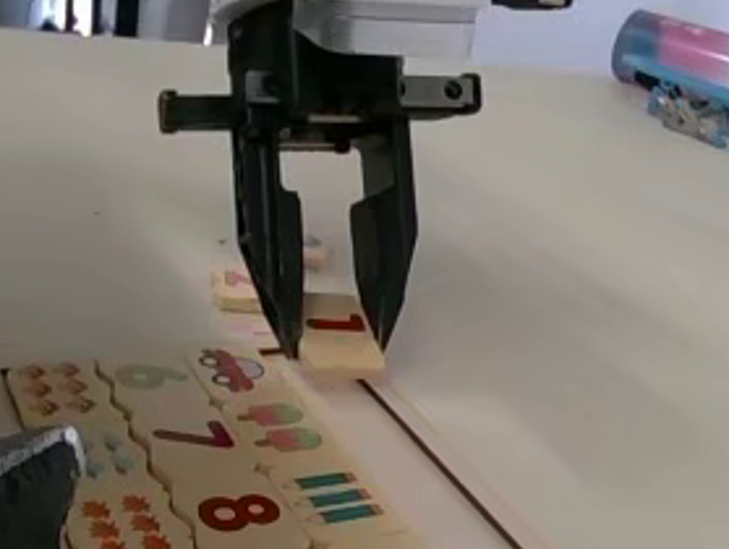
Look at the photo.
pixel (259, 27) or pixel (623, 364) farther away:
Pixel (623, 364).
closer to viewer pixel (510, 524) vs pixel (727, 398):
Pixel (510, 524).
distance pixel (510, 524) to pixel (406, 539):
3.7 cm.
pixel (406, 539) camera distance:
26.2 cm.
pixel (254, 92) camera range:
32.4 cm.
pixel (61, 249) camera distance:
40.9 cm.
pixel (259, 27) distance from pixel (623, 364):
18.7 cm.
